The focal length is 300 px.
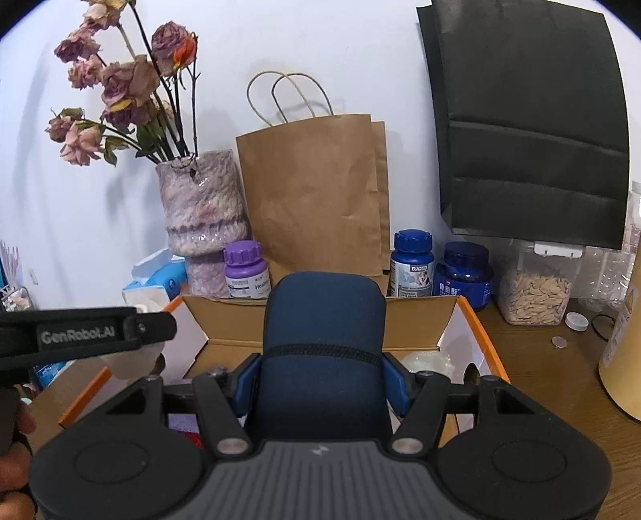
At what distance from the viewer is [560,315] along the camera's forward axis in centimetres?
31.5

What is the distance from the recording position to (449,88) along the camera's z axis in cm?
24.4

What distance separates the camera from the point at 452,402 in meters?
0.087

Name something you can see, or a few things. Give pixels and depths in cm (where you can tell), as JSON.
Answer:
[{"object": "yellow flask", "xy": [625, 360]}, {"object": "purple bottle", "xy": [245, 272], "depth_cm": 39.8}, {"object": "dark blue fabric case", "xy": [323, 320], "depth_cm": 13.4}, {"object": "black bag", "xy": [529, 128], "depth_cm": 23.1}, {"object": "seed jar", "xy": [537, 288], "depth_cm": 30.9}]

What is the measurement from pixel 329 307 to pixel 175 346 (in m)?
0.245

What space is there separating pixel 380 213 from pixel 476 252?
0.145 metres

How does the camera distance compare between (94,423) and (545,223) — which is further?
(545,223)

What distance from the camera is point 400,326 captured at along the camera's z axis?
12.30 inches

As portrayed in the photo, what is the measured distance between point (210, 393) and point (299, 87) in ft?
1.475

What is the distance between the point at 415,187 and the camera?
0.405 m

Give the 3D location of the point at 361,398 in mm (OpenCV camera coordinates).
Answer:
(16, 42, 110)

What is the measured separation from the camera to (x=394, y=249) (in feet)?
1.339

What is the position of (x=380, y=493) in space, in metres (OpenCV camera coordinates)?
(0.010, 0.036, 0.043)

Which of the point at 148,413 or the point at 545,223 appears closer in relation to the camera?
the point at 148,413

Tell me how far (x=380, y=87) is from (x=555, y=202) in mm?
280

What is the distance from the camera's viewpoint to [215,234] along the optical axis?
40.5 cm

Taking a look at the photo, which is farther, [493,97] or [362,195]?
[362,195]

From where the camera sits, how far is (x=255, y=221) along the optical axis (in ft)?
1.440
